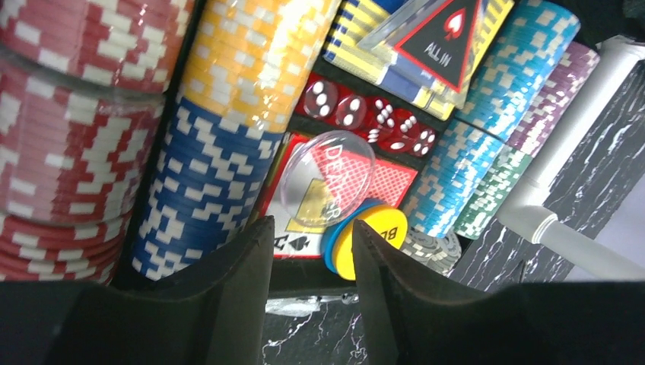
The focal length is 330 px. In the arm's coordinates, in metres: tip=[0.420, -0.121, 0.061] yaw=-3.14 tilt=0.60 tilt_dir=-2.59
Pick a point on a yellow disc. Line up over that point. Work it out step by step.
Yellow disc: at (383, 217)
Going straight down, the gripper lands at: (298, 210)
Error right in the picture ≈ 0.045 m
Error up in the picture ≈ -0.014 m
Picture right, in the arm's axes = (cos(yaw), sin(yaw)) = (cos(-3.14), sin(-3.14)) = (-1.000, -0.002)
Picture up, in the arm's axes = (-sin(yaw), cos(yaw)) = (0.002, -1.000)
Move = error right · picture right + error up · picture up = 0.045 · (-1.000, -0.002) + (-0.014) · (0.002, -1.000) = (-0.045, 0.014) m
Target = tip + move = (0.420, -0.121) + (-0.045, 0.014) = (0.375, -0.107) m
Length of the move = √((-0.045)² + 0.014²) = 0.047 m
Lined up already (within 0.02 m)? 0.047 ≥ 0.02, so no
